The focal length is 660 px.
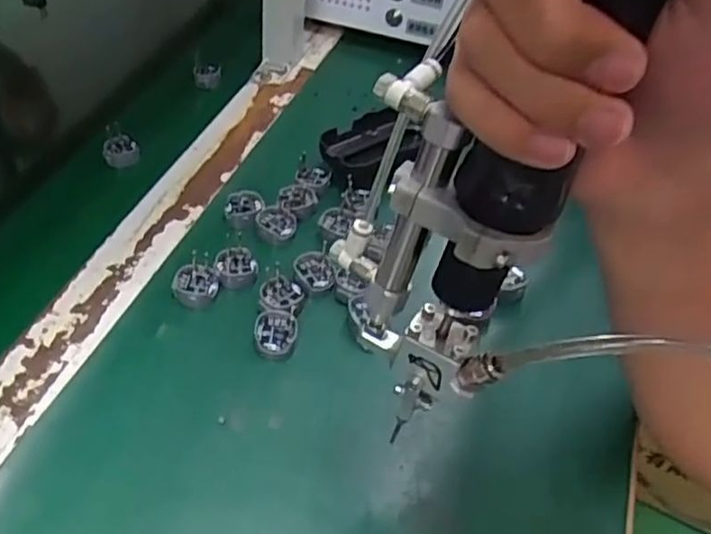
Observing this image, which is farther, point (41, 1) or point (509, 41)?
point (41, 1)

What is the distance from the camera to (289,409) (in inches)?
14.48

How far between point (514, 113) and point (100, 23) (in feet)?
2.893

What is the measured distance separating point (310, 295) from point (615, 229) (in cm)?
21.2

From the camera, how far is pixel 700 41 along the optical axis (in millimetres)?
178

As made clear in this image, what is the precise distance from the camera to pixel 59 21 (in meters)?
0.934

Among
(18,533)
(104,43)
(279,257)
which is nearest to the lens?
(18,533)

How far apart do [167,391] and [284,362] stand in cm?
7.1

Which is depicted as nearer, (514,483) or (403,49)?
(514,483)

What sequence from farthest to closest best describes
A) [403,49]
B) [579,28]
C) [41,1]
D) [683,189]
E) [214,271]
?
[41,1] > [403,49] > [214,271] > [683,189] > [579,28]

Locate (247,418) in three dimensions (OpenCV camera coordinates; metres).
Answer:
(-0.060, 0.083, 0.359)

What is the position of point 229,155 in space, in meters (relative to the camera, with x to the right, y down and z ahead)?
(-0.102, -0.090, 0.525)

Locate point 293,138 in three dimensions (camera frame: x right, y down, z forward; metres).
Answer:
(-0.056, -0.114, 0.588)

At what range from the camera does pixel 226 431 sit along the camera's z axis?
352mm

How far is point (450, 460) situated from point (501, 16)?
242 mm

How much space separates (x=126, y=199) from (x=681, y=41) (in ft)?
1.480

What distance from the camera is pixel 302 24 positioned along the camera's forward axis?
69.1 centimetres

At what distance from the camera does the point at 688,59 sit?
0.595ft

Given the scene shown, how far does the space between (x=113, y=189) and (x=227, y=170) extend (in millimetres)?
105

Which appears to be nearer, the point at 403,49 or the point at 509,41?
the point at 509,41

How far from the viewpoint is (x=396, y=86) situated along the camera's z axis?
0.232 meters

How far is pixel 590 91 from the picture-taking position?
0.181 m

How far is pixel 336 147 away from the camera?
1.709 ft
